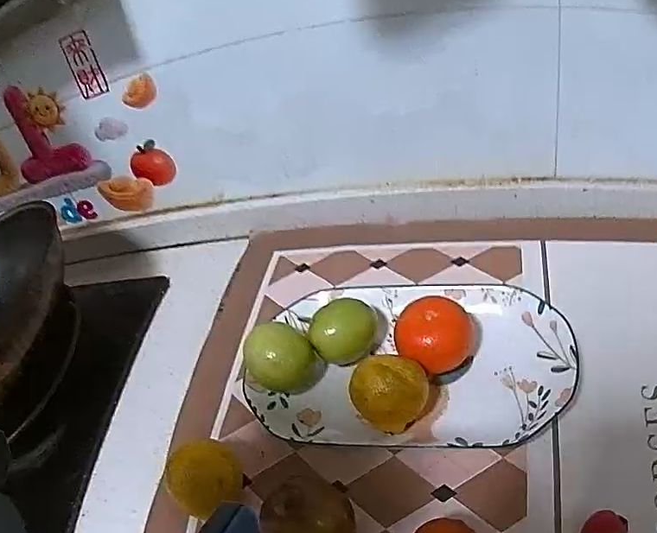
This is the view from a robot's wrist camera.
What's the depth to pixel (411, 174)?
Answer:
around 54.9 centimeters
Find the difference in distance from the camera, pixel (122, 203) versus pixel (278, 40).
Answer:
around 19.2 centimeters
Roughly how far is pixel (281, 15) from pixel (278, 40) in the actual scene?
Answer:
around 2.5 centimeters
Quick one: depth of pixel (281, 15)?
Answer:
around 44.9 centimeters
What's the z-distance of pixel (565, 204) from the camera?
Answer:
around 51.2 centimeters
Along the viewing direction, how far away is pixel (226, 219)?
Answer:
around 62.7 centimeters
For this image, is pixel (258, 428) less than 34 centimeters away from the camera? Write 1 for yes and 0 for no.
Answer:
0
